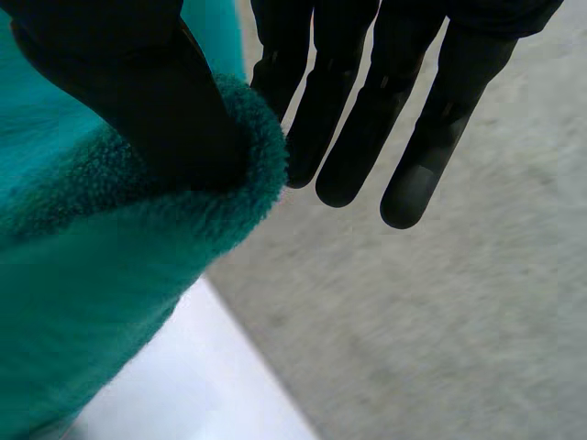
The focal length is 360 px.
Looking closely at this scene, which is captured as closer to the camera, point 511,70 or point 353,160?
point 353,160

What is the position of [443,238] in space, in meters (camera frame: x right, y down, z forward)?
(0.257, 0.036, 0.605)

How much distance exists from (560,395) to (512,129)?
0.419m

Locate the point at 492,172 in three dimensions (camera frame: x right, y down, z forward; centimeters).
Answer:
(33.4, -7.3, 59.4)

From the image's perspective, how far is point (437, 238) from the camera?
1.992 ft

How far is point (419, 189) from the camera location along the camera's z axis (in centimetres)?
13.2

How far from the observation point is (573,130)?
568 mm

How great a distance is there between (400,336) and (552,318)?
23.0 cm

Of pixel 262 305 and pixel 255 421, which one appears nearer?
pixel 255 421

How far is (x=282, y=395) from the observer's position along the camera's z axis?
0.634 metres

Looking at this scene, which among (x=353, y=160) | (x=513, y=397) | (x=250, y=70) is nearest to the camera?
(x=353, y=160)

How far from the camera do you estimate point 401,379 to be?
1.973ft

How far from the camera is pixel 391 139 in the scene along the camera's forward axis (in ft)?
2.113

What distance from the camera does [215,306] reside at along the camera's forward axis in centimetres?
66.9

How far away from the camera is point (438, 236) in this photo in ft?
1.991

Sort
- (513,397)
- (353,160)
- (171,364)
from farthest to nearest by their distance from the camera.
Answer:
(513,397) → (171,364) → (353,160)

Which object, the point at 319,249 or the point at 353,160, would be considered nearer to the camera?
the point at 353,160

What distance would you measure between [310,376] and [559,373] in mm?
387

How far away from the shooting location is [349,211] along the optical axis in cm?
65.2

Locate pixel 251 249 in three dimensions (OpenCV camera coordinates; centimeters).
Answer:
(-7.4, 6.3, 69.5)

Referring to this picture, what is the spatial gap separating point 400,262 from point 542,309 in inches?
8.77

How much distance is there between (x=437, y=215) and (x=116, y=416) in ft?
1.744

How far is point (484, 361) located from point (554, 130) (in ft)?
1.270
